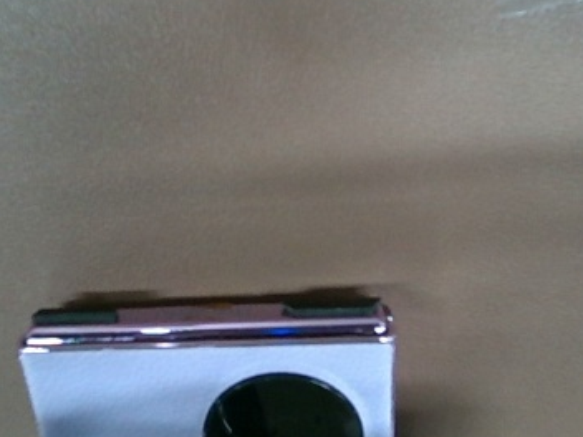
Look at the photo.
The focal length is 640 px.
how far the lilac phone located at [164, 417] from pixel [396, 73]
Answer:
I get 8.1 cm.
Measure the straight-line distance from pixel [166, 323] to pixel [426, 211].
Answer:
~5.5 cm
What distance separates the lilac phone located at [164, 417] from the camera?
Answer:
It's about 12.9 cm away.
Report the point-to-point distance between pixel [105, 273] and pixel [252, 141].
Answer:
roughly 4.1 cm
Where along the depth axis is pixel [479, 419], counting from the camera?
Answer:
Maybe 14.3 cm.
